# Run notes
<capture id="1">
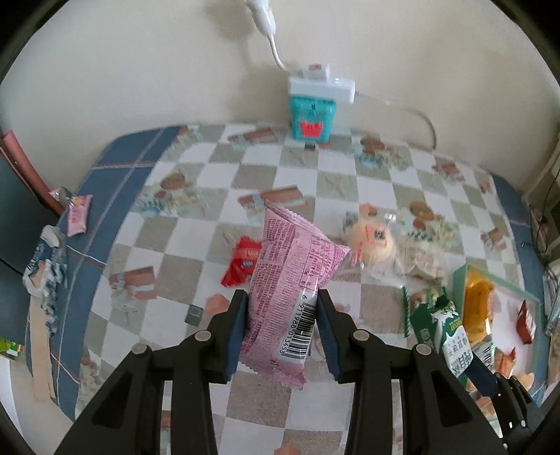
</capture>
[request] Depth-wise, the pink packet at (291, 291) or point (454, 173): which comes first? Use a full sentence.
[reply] Of the two, the pink packet at (291, 291) and point (454, 173), the one nearest the camera is the pink packet at (291, 291).
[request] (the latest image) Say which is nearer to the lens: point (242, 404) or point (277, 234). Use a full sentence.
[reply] Looking at point (242, 404) and point (277, 234), the camera sits closer to point (277, 234).
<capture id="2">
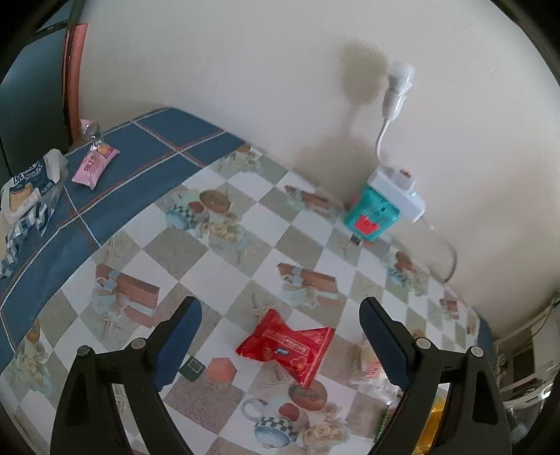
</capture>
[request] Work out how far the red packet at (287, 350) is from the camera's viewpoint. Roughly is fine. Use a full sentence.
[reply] From where the picture was taken, the red packet at (287, 350) is about 7 inches away.
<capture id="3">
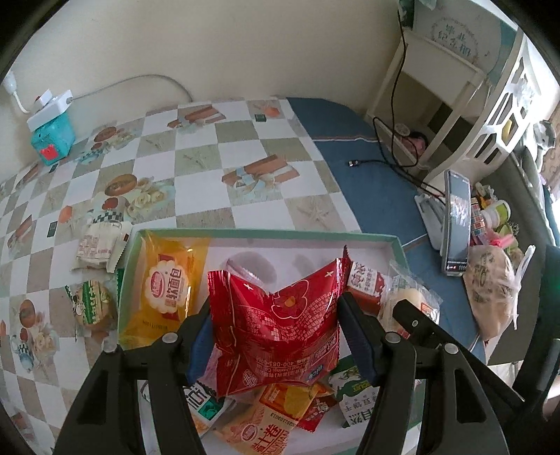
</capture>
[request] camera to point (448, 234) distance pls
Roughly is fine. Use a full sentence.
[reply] The scene depth at point (448, 234) is 10 inches.
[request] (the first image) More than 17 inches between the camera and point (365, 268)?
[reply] no
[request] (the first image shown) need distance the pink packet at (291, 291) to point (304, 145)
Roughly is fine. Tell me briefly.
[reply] Straight-line distance, the pink packet at (291, 291) to point (304, 145): 14 inches.
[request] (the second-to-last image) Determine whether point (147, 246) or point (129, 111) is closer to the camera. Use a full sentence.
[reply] Between point (147, 246) and point (129, 111), the one more in the foreground is point (147, 246).
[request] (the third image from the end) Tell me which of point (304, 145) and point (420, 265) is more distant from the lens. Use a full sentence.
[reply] For point (304, 145) versus point (420, 265), the deeper object is point (304, 145).
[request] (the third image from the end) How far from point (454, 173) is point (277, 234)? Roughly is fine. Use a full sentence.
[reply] The vector from point (277, 234) to point (454, 173) has a length of 19 inches.
